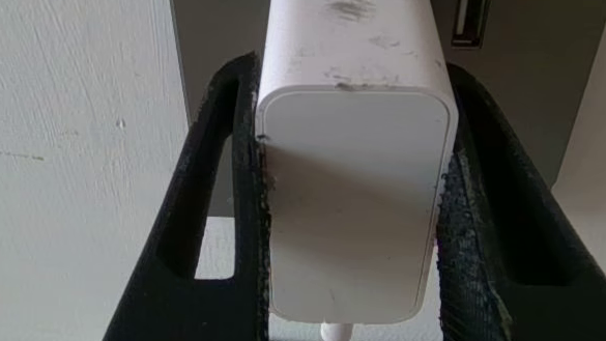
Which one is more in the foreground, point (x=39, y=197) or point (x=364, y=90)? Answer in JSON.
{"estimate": "point (x=364, y=90)"}
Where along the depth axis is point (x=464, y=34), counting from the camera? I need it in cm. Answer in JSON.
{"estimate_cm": 12.9}
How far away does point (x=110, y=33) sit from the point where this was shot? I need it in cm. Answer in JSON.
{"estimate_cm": 14.3}
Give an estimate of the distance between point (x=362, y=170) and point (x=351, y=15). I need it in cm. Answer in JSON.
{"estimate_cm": 2.5}
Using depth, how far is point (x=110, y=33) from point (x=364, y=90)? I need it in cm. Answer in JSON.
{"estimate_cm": 7.2}
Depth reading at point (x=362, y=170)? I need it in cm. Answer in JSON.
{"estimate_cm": 10.5}
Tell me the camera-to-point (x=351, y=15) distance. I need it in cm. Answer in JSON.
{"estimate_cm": 10.6}
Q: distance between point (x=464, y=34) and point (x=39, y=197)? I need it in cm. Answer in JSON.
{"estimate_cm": 12.0}
